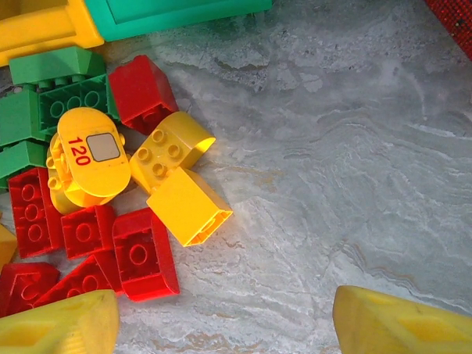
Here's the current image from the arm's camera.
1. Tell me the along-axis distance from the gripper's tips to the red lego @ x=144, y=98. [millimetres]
Approximately 137 millimetres
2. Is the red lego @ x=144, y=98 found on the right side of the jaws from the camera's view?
No
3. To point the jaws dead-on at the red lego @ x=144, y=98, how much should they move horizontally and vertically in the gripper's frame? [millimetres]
Left: 52 millimetres, up: 40 millimetres
